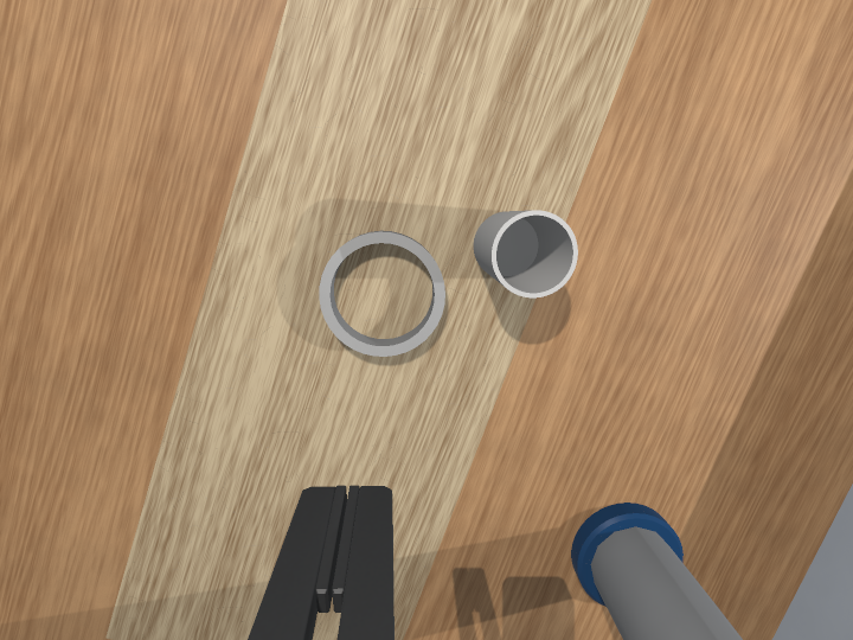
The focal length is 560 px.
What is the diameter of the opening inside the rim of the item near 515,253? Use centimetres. 5 centimeters
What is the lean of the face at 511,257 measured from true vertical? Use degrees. 90 degrees
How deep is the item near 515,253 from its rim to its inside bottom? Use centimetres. 8 centimeters
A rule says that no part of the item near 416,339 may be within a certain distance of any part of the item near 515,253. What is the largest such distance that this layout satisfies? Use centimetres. 3 centimeters
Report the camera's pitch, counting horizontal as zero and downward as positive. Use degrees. 79 degrees
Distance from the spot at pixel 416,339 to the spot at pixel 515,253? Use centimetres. 10 centimeters
